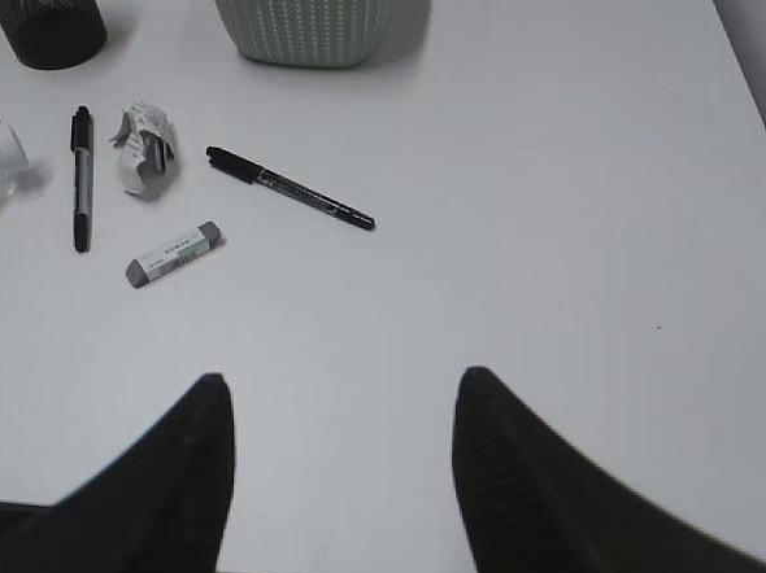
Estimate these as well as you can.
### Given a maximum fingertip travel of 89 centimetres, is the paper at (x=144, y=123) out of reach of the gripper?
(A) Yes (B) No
(B) No

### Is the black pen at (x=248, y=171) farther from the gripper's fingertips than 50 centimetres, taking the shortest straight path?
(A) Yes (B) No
(B) No

